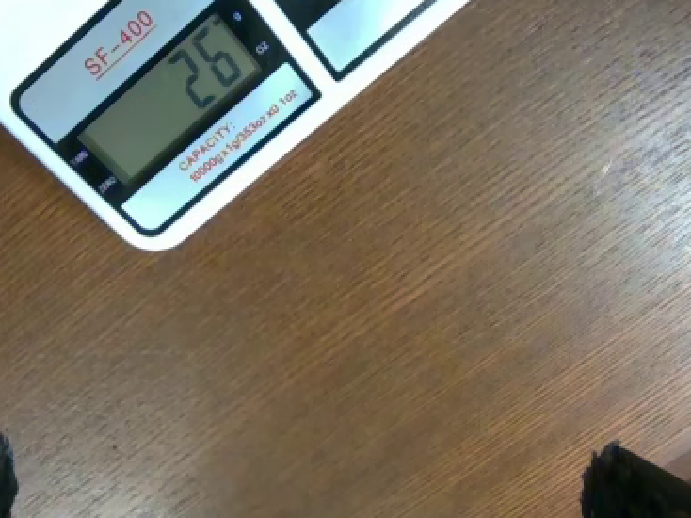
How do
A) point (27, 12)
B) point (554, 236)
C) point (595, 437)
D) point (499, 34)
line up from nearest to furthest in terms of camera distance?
1. point (27, 12)
2. point (499, 34)
3. point (554, 236)
4. point (595, 437)

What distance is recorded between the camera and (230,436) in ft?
0.741

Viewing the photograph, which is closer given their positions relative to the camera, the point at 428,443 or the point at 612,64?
the point at 612,64

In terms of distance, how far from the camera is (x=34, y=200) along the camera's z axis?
7.50 inches

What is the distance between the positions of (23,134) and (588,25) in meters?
0.174

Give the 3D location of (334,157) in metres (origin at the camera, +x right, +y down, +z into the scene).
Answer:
(-0.004, -0.033, 0.200)

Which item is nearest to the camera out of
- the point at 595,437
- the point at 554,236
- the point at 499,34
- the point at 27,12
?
the point at 27,12

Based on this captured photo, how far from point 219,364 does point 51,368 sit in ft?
0.192

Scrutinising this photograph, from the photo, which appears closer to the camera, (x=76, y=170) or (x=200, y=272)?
(x=76, y=170)

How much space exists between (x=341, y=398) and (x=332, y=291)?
0.043 metres

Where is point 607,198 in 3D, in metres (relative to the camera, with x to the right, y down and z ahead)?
(0.090, -0.021, 0.217)

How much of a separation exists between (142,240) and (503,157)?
0.120 meters

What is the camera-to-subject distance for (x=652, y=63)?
20.5 cm

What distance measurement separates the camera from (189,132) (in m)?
0.174

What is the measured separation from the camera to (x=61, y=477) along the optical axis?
0.222 m

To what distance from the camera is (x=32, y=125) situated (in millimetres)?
164

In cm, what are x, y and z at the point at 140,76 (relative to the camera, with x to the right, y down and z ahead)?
(-5.7, -5.0, 16.6)

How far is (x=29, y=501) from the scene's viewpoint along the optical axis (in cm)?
22.3

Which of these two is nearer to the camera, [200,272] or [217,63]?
[217,63]

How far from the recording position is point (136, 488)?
228 millimetres

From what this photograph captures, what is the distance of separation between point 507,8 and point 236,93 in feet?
0.293

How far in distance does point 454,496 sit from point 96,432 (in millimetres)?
141

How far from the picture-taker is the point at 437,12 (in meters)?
0.177
